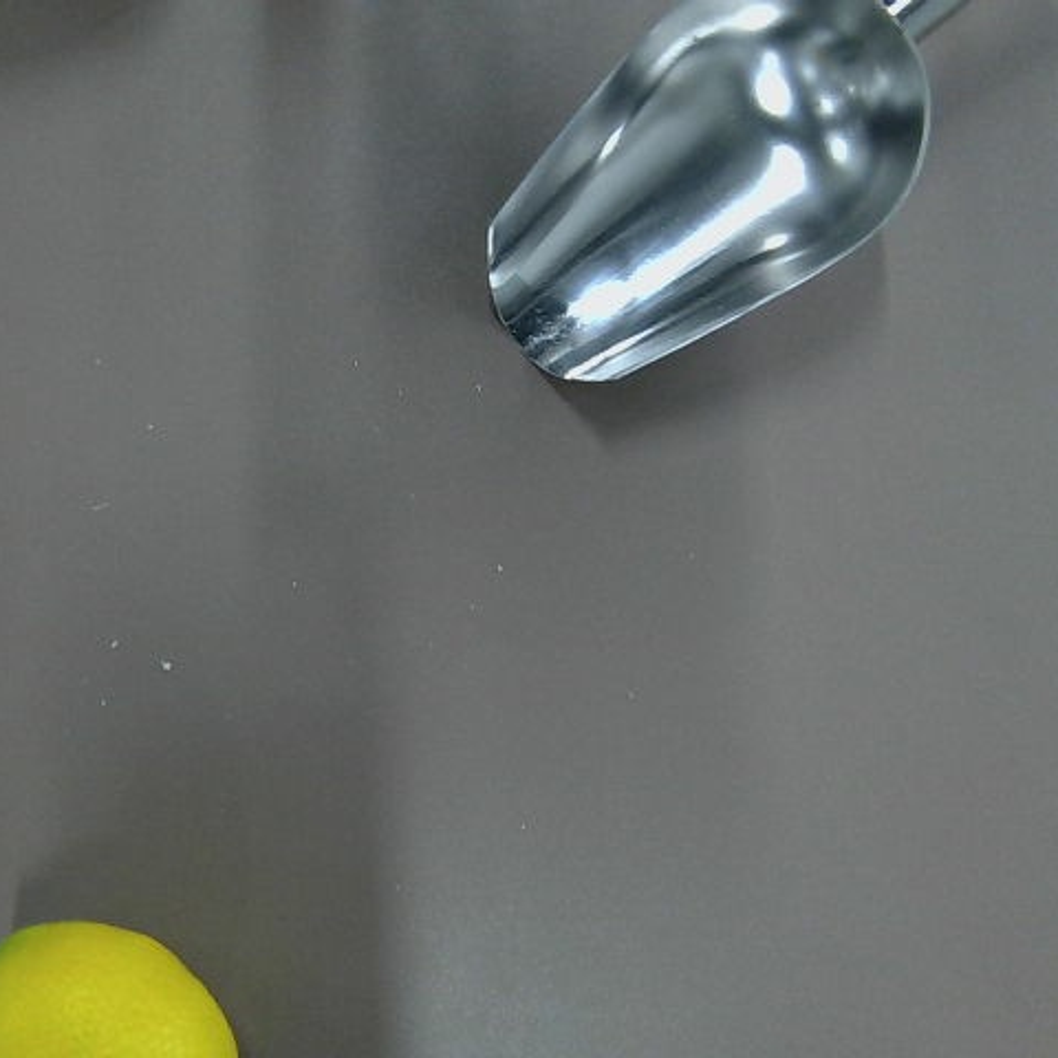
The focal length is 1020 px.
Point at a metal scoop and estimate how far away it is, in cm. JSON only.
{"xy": [717, 175], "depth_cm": 33.1}
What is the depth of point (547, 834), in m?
0.338
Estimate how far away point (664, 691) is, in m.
0.341
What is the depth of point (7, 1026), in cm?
28.7
